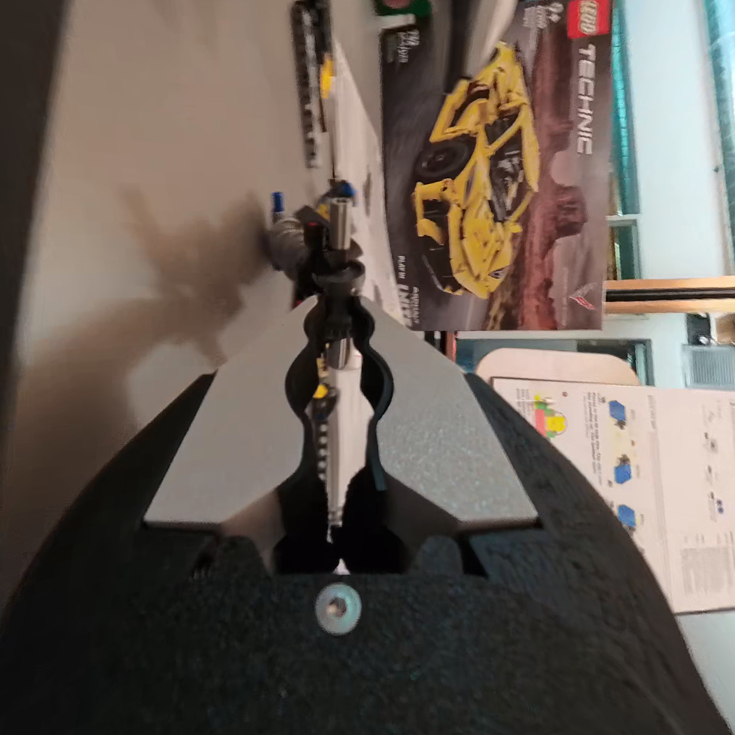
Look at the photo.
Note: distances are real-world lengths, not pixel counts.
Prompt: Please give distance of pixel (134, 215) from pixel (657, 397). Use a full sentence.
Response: Pixel (657, 397) lies at a distance from pixel (134, 215) of about 0.655 m.

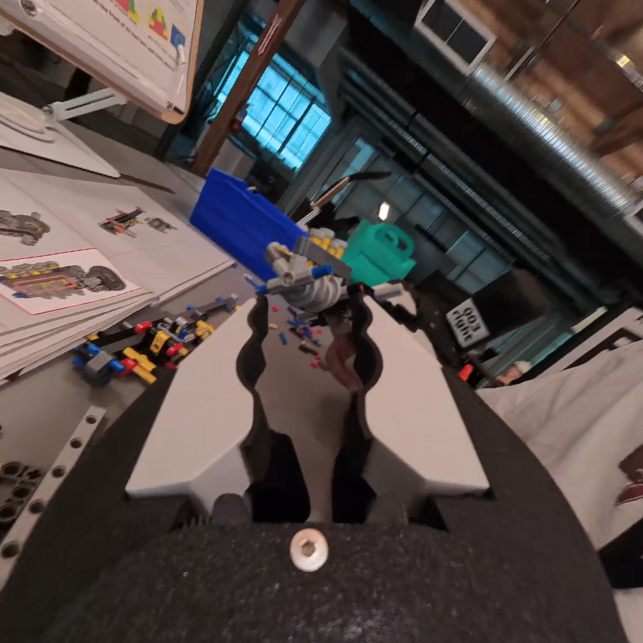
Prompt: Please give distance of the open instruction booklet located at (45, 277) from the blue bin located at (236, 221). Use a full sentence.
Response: The blue bin located at (236, 221) lies at a distance from the open instruction booklet located at (45, 277) of about 0.368 m.

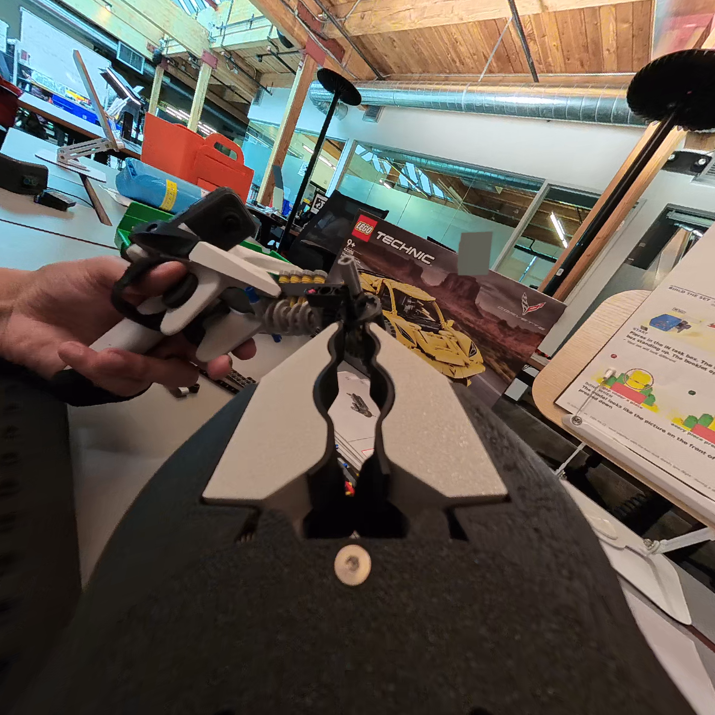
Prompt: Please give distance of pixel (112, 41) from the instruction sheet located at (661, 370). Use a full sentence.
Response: The instruction sheet located at (661, 370) lies at a distance from pixel (112, 41) of about 7.370 m.

